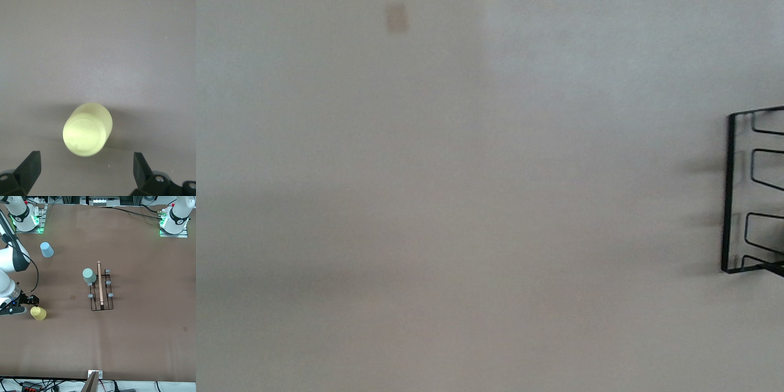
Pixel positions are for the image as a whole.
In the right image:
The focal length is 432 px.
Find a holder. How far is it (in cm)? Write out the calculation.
Location: (778, 190)
Edges: (776, 107), (776, 273)
Size in the image = 273 - 107 = 166 px
Real size: about 22.5 cm
Depth = focal length * real size / size in the image = 432 * 22.5 / 166 = 58.6 cm
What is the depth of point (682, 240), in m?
0.605
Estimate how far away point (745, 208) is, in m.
0.599
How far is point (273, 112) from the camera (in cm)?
50.1
